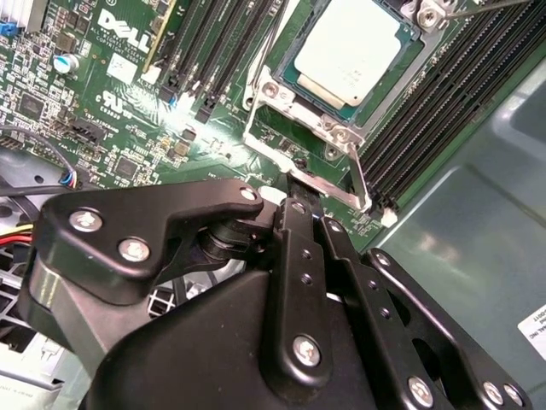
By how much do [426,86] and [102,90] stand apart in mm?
175

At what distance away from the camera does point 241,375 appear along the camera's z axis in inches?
2.40

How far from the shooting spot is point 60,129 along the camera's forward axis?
7.55 inches

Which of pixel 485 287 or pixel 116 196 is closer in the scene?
pixel 116 196

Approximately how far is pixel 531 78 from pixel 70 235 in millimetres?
225

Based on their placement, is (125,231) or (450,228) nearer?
(125,231)

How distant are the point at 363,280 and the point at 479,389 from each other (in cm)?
3.7

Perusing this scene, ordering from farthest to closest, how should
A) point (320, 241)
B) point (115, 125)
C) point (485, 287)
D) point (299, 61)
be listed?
1. point (115, 125)
2. point (299, 61)
3. point (485, 287)
4. point (320, 241)

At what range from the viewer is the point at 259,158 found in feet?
0.666

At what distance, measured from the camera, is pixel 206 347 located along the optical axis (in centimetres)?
6.3

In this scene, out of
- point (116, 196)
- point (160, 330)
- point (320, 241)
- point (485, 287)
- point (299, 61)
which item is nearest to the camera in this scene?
point (160, 330)

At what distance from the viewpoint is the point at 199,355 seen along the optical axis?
6.1 centimetres

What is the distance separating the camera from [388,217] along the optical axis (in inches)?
8.07

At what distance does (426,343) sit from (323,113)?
0.126m

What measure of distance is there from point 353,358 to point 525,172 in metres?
0.137

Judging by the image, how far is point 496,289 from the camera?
143 millimetres

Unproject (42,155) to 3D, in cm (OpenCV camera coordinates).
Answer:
(-13.7, -2.8, 20.0)

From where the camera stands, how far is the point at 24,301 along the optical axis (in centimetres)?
7.6

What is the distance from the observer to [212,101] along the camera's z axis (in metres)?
0.176

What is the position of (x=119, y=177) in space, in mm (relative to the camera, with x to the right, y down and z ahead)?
(-94, -16, 208)

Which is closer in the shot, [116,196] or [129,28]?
[116,196]

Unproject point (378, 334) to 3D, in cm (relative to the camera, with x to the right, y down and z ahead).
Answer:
(2.5, 3.1, 7.8)
